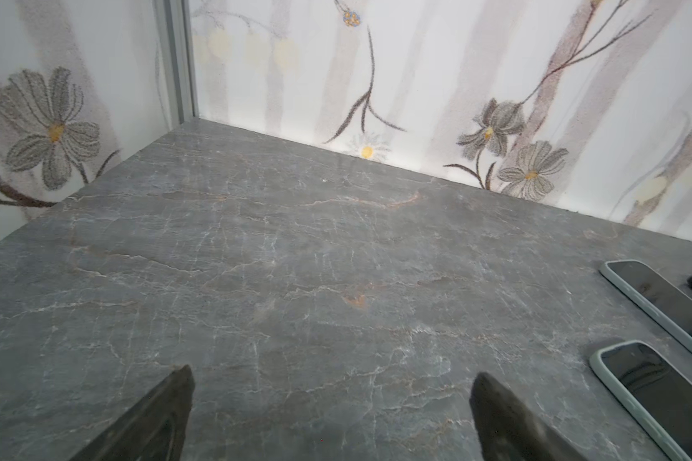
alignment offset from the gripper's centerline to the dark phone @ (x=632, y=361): right by 260 millimetres; down by 118 millimetres
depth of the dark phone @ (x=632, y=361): 239 millimetres
